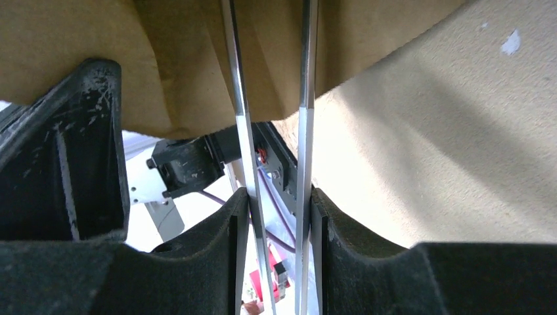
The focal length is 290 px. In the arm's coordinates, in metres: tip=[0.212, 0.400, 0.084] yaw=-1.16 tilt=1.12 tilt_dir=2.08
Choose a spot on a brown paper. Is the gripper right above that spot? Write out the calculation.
Brown paper: at (161, 35)
Going straight down, the gripper lands at: (390, 143)
Offset right in the image ≈ -0.064 m
Offset up in the image ≈ 0.061 m
Image right, in the arm's axes = (cos(yaw), sin(yaw)) = (cos(-1.16), sin(-1.16)) = (0.399, -0.917)
Image up, in the arm's axes = (-sin(yaw), cos(yaw)) = (0.917, 0.399)
Move = offset right · image right + offset up · image up = -0.064 · (0.399, -0.917) + 0.061 · (0.917, 0.399) = (0.030, 0.083) m
New position = tip + move = (0.212, 0.400) + (0.030, 0.083) = (0.242, 0.483) m
Length of the move = √(0.030² + 0.083²) = 0.088 m
Lined up (within 0.02 m)? 0.088 ≥ 0.02, so no
